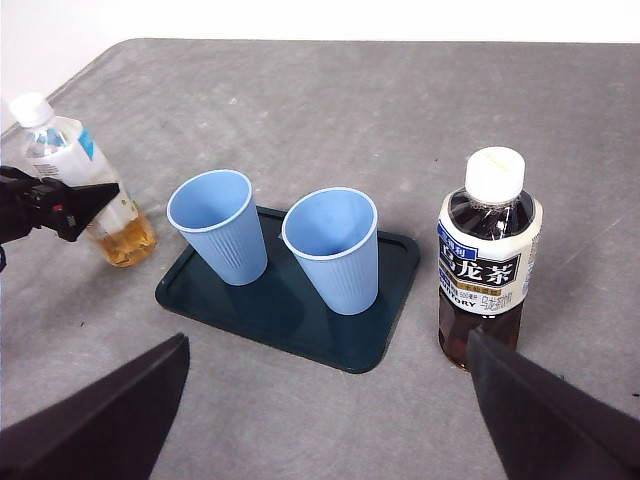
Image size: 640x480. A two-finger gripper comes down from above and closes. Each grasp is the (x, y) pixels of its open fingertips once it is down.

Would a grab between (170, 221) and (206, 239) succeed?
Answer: No

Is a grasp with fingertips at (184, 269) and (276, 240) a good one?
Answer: No

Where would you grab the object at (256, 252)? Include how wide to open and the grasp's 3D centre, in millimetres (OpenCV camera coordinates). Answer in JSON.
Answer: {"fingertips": [[178, 240], [264, 207]], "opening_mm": 90, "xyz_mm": [-105, -14, 445]}

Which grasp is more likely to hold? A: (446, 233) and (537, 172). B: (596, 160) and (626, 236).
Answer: A

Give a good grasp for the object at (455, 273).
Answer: [[425, 200], [559, 223]]

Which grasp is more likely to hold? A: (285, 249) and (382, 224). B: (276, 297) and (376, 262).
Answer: A

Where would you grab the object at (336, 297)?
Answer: [[286, 255], [383, 227]]

